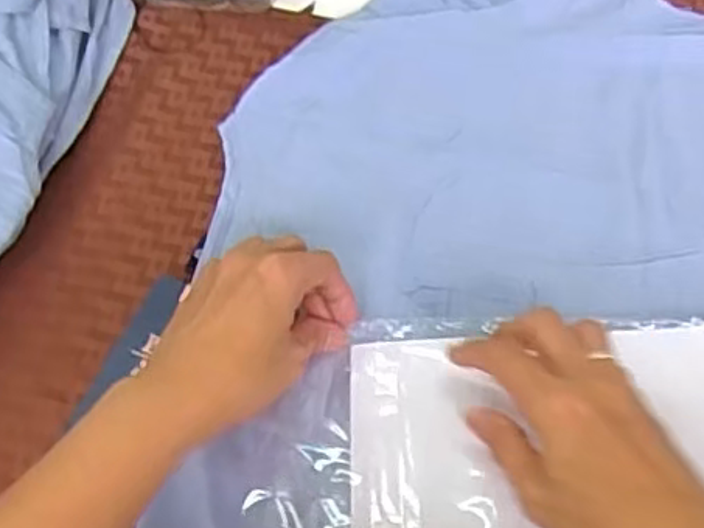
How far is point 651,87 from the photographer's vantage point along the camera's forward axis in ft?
1.989

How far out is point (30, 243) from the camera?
577 mm

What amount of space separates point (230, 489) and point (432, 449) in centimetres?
10.7

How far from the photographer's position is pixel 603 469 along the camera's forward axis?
1.250 ft

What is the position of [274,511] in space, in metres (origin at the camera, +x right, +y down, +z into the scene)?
(-0.039, 0.125, 0.468)

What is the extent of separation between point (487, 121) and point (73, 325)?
11.35 inches

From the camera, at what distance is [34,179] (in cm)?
55.1

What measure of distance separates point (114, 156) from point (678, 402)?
0.381 metres

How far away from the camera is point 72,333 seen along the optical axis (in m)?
0.545

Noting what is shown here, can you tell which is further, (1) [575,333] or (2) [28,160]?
(2) [28,160]

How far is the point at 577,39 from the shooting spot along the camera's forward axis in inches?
24.70

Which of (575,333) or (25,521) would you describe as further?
(575,333)

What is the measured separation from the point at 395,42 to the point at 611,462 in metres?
0.355

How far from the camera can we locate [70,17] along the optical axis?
61.8 centimetres

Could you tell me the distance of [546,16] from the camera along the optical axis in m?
0.638

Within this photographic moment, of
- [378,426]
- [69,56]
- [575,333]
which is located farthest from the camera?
[69,56]

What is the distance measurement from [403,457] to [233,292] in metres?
0.128

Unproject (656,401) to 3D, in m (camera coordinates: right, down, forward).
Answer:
(0.166, 0.075, 0.502)

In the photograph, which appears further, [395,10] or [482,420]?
[395,10]

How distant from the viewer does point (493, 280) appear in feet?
1.775

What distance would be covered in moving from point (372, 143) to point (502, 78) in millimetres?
100

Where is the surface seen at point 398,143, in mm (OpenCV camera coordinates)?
(30, -78, 599)

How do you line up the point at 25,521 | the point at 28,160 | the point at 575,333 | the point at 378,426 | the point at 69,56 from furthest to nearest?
the point at 69,56, the point at 28,160, the point at 378,426, the point at 575,333, the point at 25,521
